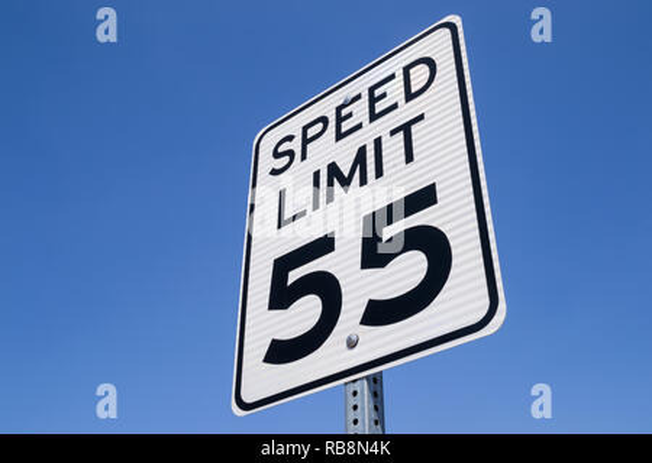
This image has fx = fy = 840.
### How far off is the metal pole from whoever took this picture (metres)?
2.08 m

